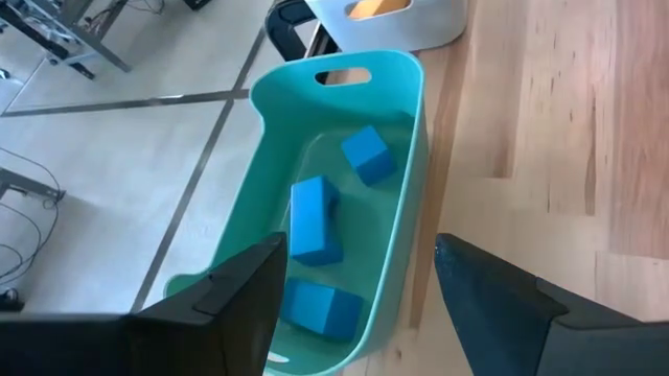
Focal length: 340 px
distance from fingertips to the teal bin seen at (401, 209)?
6.3 cm
